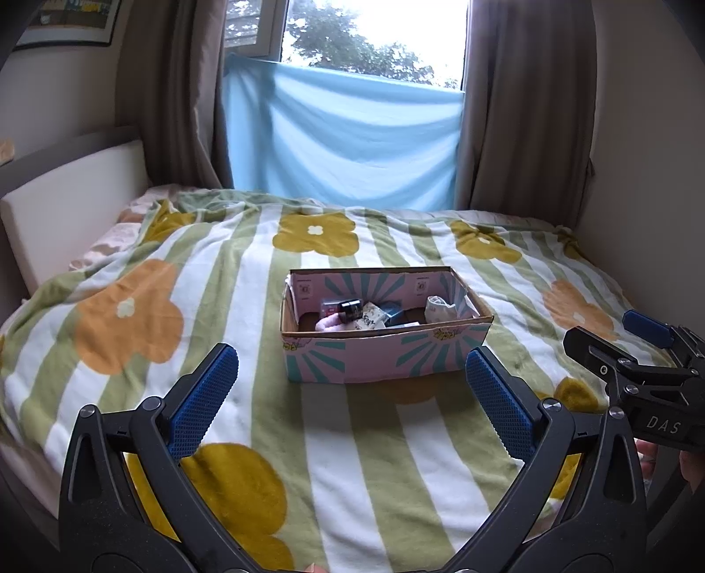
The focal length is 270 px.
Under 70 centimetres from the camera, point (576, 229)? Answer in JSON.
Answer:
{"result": false}
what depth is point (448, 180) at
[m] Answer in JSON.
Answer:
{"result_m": 1.229}
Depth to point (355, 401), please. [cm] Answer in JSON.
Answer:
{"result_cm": 37.1}
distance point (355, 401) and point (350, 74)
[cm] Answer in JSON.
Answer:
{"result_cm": 119.8}
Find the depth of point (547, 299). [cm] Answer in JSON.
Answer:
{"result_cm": 59.2}
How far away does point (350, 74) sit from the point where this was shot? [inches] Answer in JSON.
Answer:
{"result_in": 37.8}
